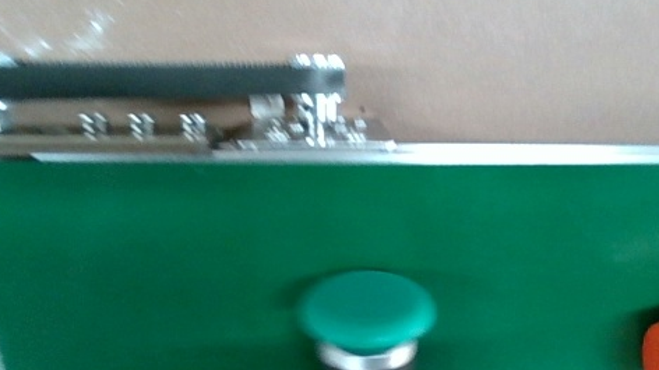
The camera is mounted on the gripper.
Could a parallel gripper set to 4 centimetres close around the green-capped button? Format: JSON
Answer: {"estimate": true}
The green-capped button — real length, in cm? Format: JSON
Answer: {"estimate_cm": 4}
Give the depth of the dark-green conveyor belt relative to the camera. I need it in cm. Format: JSON
Answer: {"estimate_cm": 17}
